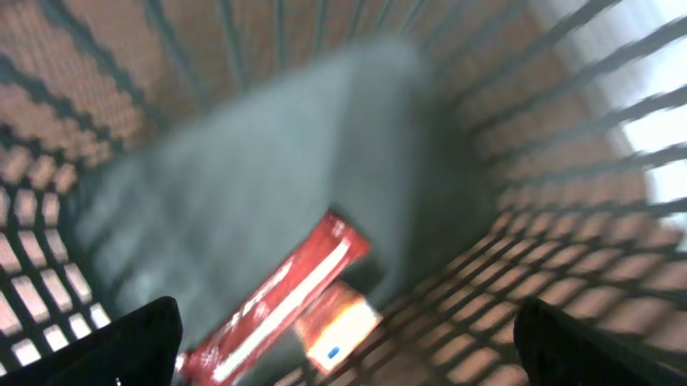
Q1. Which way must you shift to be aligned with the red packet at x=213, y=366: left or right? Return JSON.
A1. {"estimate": "left"}

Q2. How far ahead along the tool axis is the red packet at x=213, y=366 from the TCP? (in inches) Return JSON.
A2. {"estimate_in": 4.7}

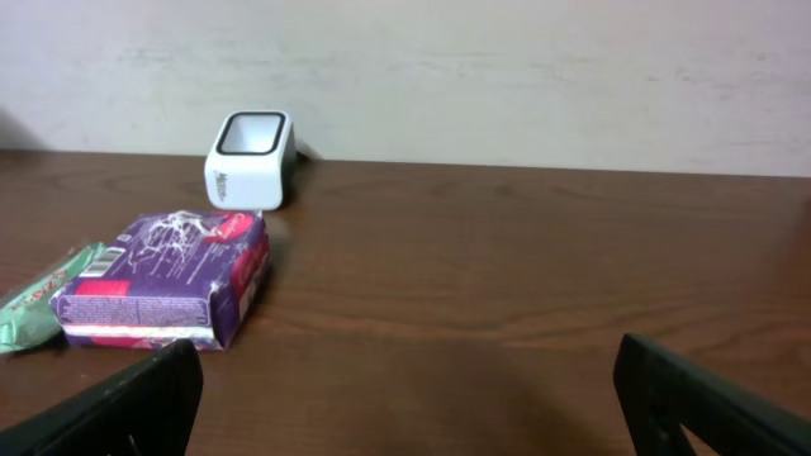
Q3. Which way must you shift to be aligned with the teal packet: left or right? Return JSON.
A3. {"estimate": "left"}

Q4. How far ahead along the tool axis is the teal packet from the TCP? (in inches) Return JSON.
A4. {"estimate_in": 6.1}

